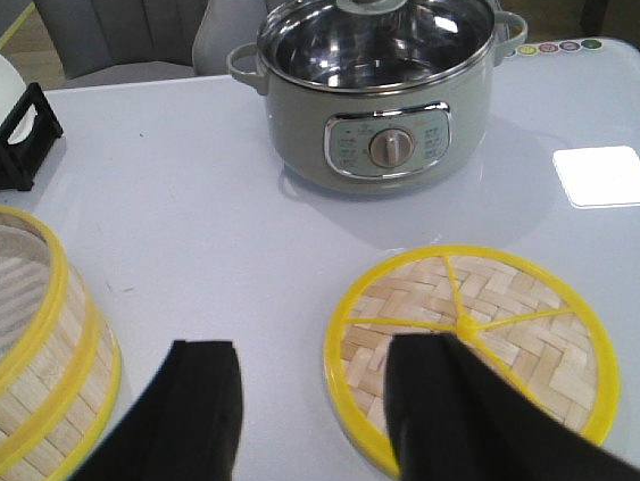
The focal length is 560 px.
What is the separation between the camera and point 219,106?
29.91 inches

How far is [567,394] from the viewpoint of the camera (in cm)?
41.3

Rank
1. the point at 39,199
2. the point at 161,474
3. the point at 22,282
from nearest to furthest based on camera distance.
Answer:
the point at 161,474 < the point at 22,282 < the point at 39,199

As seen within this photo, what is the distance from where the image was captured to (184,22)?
136.8cm

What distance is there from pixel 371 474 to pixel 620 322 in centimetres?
24.5

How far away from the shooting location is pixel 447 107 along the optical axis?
0.520 m

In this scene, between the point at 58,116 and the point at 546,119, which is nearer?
the point at 546,119

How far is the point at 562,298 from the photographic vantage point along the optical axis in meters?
0.473

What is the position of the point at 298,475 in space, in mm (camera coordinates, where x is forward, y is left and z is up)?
(414, 16, -171)

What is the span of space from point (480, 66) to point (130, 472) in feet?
1.713

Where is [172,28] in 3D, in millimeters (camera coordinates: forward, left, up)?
(1405, 376, 538)

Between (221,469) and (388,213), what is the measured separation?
519mm

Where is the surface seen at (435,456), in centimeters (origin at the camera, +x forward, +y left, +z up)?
(8.0, -1.6, -3.0)

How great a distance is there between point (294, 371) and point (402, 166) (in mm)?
218

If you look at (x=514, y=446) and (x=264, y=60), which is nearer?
(x=514, y=446)

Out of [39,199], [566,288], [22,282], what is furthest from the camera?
[39,199]

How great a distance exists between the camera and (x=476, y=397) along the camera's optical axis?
0.088m

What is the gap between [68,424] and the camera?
0.411 metres

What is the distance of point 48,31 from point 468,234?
1301 millimetres

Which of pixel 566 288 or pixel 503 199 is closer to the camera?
pixel 566 288

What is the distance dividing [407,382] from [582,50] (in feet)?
2.640

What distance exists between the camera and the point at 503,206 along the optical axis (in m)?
0.584

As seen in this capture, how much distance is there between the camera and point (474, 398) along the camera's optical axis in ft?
0.291
